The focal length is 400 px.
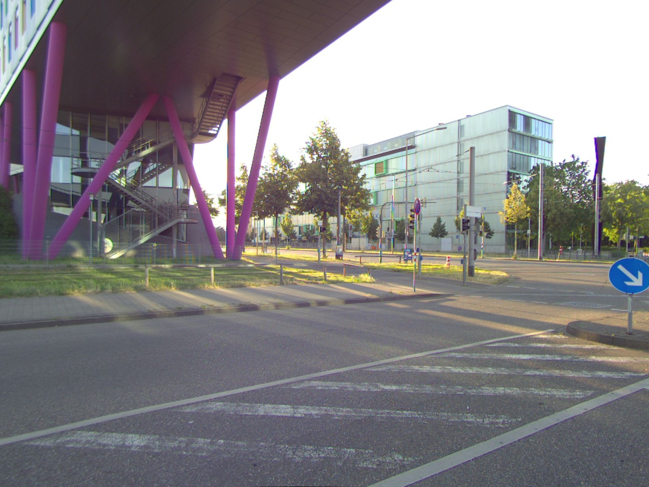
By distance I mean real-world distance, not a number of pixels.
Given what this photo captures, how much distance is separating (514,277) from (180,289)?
15.9 m

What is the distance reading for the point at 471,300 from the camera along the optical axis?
40.5 ft

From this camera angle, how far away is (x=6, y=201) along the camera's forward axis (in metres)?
30.1

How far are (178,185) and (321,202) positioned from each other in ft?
43.5

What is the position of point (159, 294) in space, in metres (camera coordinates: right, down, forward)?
(-4.50, 1.34, 10.65)

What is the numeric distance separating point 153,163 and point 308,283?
2585 centimetres

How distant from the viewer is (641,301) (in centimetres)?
1184

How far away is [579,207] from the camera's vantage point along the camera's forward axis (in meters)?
65.8

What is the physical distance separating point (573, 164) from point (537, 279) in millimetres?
59527

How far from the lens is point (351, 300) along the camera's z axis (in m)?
11.8

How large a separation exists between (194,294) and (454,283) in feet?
36.8

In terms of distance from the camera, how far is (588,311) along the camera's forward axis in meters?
10.2

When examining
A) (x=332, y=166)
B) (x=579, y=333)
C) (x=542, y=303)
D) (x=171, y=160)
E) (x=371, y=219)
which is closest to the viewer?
(x=579, y=333)

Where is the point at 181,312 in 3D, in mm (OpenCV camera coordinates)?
(-3326, 1533, 9049)

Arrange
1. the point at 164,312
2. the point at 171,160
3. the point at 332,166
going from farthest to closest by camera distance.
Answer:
1. the point at 332,166
2. the point at 171,160
3. the point at 164,312

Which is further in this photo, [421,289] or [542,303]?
[421,289]

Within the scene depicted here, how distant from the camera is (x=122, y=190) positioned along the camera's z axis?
3119 centimetres

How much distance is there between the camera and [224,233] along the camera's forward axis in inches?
1279

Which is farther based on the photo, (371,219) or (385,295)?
(371,219)

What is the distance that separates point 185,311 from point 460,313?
642 centimetres

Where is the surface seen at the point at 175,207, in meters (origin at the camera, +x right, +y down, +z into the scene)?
(-12.25, -2.85, 32.02)

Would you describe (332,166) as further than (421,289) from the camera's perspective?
Yes

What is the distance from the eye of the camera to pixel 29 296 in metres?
9.66
